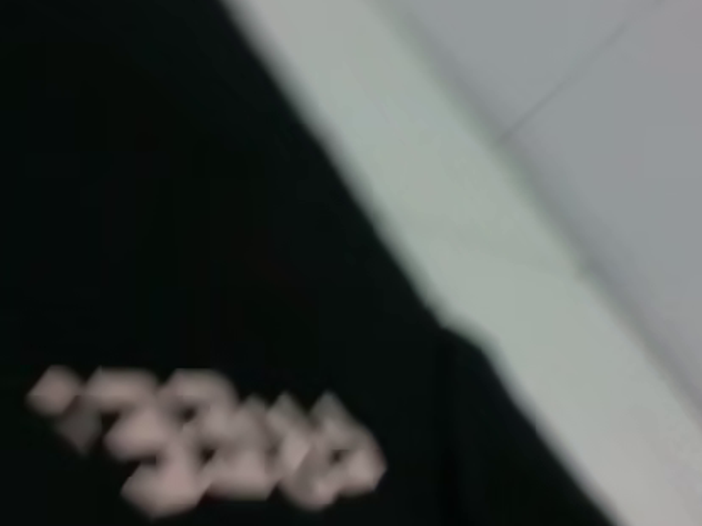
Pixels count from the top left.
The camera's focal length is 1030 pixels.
closest to cam between the spot at x=178, y=134 and the spot at x=543, y=85?
the spot at x=178, y=134
Which of the spot at x=248, y=419 and the spot at x=323, y=246 is the camera farther from?
the spot at x=323, y=246
Find the depth of the spot at x=528, y=70. Report lengths in millimetres.
1056 mm
Is the gap between the camera and the spot at x=372, y=21 smaller than 1800 mm? Return a boolean.
true
Give the depth of the spot at x=63, y=58 relative to the camera. Report lengths in millimetres.
523 mm
Judging from the image, how far is the spot at x=372, y=21 from the spot at x=248, y=419 in millimetres?
804 mm
If you measured straight from the spot at x=323, y=246 to the spot at x=63, y=58 with a ruler, what would you get in millimetres?
174 mm
